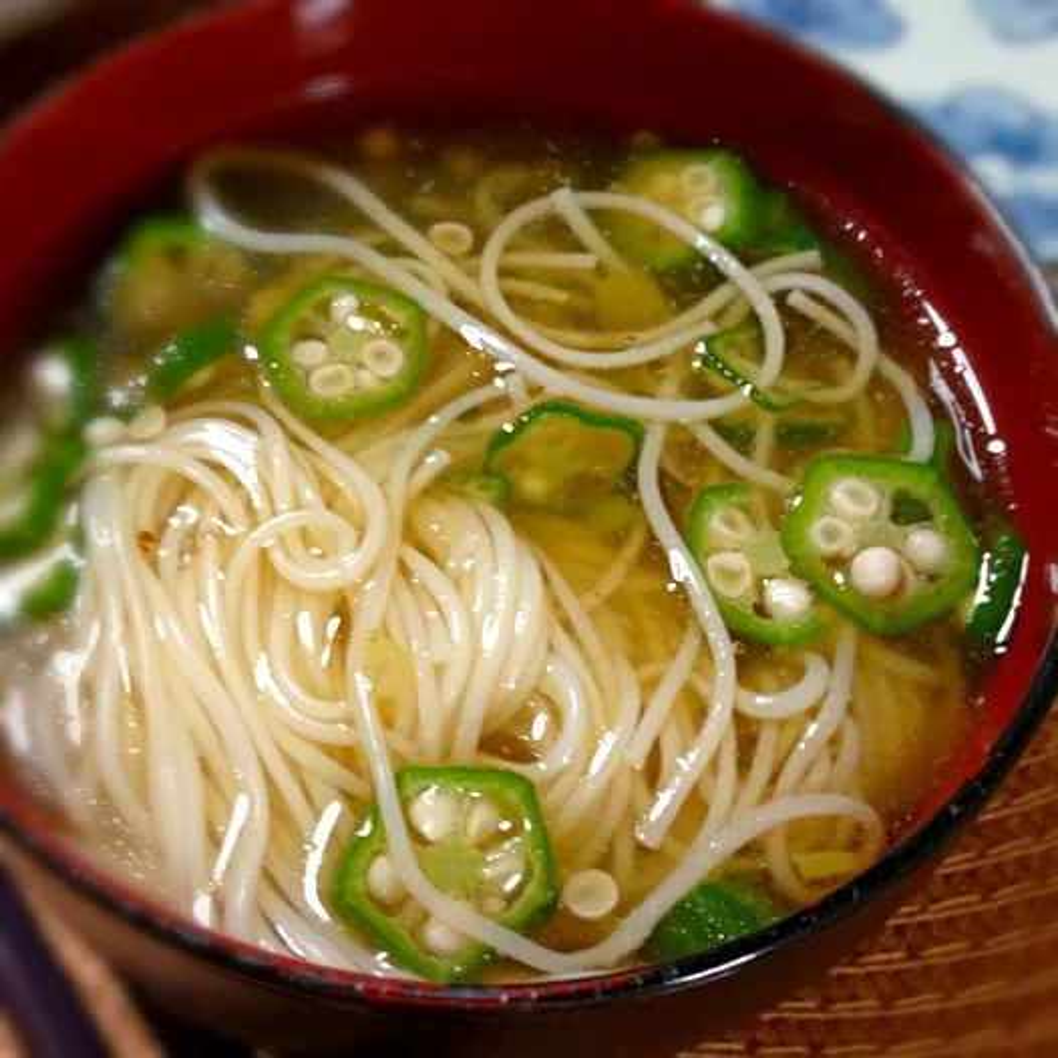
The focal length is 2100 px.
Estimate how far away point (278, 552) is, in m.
0.22
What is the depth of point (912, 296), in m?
0.25
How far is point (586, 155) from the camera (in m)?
0.26
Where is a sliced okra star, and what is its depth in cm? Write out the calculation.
Pixel: (459, 861)
Endpoints: (371, 934), (536, 797)
Size in the image = √((536 − 371)² + (934 − 797)²) = 214 px
Actual size ≈ 2.1 cm
Distance = focal length × actual size ÷ size in the image = 2100 × 2.1 ÷ 214 = 20.6 cm
